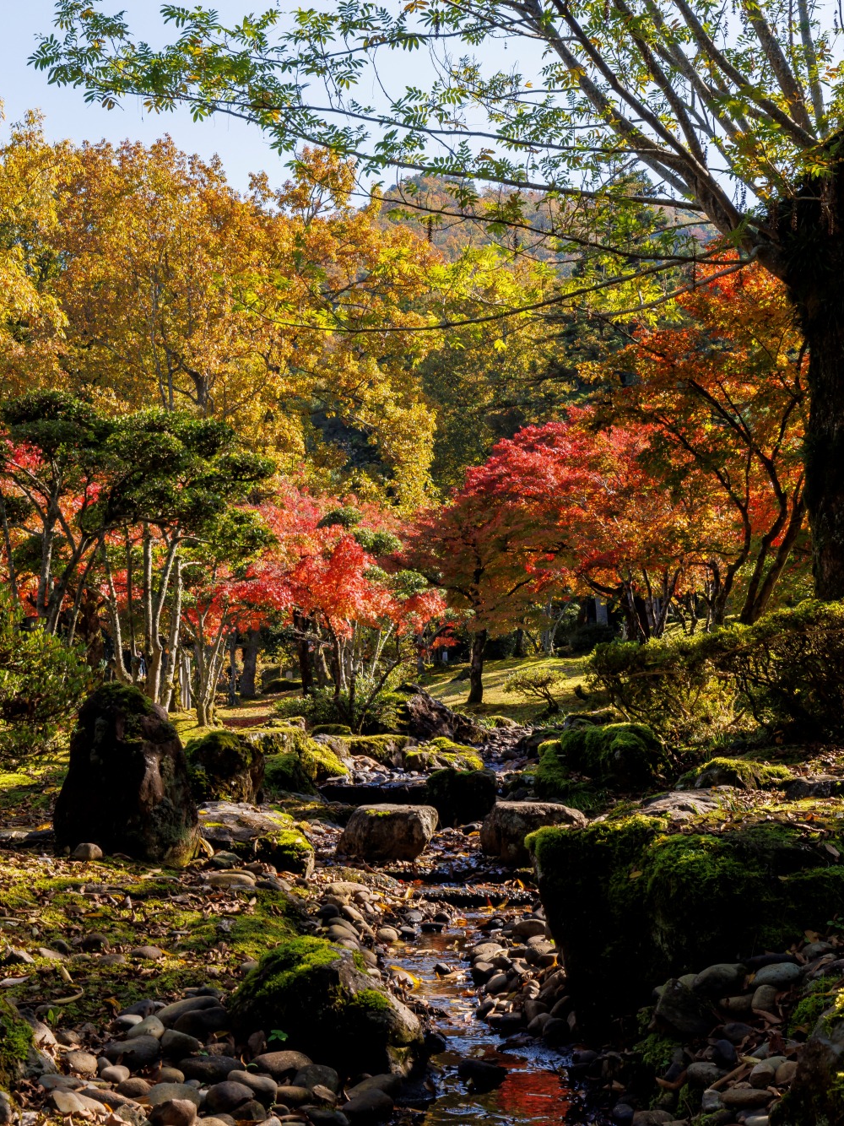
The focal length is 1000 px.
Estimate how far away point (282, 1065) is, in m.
4.41
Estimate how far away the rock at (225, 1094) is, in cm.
405.5
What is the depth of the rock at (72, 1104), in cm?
372.9
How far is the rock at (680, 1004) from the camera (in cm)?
432.8
